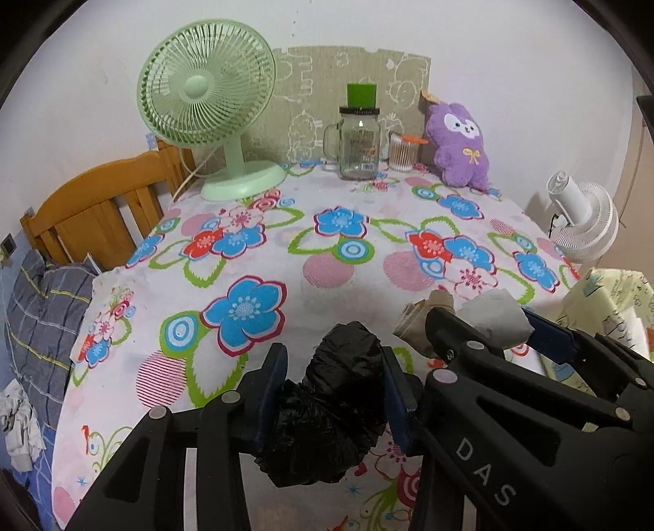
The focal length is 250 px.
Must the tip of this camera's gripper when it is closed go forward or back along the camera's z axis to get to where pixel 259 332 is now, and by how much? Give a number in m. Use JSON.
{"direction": "forward", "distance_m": 0.079}

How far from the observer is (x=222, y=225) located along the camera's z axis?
1.115 ft

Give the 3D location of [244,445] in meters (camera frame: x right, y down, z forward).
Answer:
(-0.026, 0.049, 0.063)

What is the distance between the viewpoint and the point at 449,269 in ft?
0.859

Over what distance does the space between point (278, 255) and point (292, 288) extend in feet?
0.188

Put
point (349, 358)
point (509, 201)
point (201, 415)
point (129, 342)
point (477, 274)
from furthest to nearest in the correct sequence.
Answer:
1. point (509, 201)
2. point (477, 274)
3. point (129, 342)
4. point (349, 358)
5. point (201, 415)

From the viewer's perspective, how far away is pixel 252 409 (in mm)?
73

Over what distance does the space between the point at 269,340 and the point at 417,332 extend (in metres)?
0.125

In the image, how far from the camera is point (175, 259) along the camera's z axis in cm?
28.4

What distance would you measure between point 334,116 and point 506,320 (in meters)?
0.536

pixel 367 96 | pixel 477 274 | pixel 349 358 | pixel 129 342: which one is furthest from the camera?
pixel 367 96

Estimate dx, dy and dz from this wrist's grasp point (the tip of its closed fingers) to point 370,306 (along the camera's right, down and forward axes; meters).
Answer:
(0.038, -0.016, 0.098)

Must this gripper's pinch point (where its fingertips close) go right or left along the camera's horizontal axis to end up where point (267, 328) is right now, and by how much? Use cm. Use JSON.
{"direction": "left", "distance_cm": 5.3}

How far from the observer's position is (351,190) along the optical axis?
0.409m

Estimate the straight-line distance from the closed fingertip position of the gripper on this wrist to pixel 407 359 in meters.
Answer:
0.088

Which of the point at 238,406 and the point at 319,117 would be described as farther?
the point at 319,117

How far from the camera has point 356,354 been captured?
4.25 inches

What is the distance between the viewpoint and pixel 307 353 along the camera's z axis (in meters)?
0.195

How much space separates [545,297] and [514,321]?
200 mm

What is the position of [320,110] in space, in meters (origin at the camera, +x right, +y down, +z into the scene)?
(-0.021, -0.384, 0.456)

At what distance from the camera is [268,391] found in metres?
0.083

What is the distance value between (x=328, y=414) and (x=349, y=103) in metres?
0.454

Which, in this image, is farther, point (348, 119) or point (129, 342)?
point (348, 119)

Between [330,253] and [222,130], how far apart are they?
0.251 m

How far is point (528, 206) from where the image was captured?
0.629 meters

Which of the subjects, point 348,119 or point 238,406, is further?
point 348,119

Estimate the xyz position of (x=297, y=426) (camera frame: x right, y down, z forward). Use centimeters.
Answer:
(-1.3, 5.6, 8.8)
